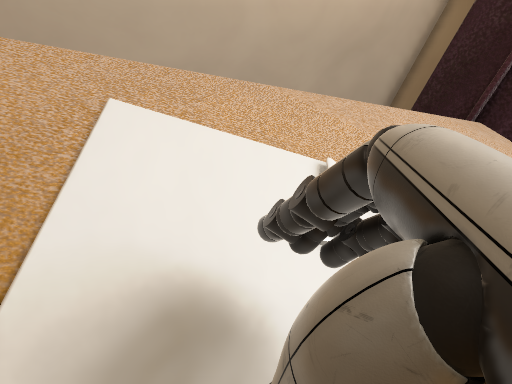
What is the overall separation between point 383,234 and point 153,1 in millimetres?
1077

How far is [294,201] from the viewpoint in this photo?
0.227m

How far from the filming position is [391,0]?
152.6 cm

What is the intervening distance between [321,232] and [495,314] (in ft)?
0.632

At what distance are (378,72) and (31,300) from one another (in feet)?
5.543

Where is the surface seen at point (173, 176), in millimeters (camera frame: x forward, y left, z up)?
(430, 83, 16)

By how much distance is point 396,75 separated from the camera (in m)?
1.791

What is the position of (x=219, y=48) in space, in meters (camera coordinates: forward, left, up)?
(1.302, 0.112, 0.439)

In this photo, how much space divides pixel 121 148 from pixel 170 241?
14.2 cm

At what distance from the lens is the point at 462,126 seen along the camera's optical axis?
3.991 feet

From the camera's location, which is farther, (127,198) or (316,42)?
(316,42)

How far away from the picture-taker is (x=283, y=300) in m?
0.338

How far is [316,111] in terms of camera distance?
817 millimetres

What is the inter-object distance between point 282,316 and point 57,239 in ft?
0.571

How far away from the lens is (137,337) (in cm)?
26.2

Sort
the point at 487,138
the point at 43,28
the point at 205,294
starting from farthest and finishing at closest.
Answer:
the point at 487,138
the point at 43,28
the point at 205,294

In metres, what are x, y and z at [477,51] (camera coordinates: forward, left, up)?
(1.508, -0.785, 0.498)

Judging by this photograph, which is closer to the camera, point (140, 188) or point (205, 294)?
point (205, 294)

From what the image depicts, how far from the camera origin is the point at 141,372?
24.5 cm

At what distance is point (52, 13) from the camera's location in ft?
3.356

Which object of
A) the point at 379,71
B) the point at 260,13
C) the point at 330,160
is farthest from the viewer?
the point at 379,71

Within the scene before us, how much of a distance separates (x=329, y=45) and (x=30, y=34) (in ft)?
3.116

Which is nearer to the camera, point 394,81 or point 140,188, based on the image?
point 140,188
